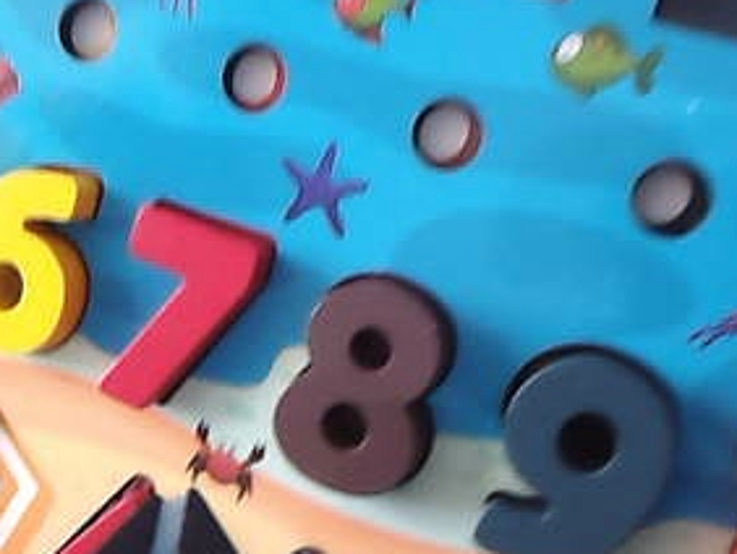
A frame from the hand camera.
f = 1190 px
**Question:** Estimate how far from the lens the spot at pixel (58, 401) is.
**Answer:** About 27.0 centimetres

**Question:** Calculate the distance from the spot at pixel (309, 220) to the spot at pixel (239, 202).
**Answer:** About 1.7 centimetres

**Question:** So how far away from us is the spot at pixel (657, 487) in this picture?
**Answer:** About 22.8 centimetres

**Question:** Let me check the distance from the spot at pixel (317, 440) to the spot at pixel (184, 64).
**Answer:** About 8.6 centimetres

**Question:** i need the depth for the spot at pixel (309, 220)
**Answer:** About 25.2 centimetres

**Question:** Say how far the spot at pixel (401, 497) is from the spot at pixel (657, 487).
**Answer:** About 5.2 centimetres

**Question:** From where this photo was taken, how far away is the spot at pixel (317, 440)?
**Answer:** About 24.4 centimetres

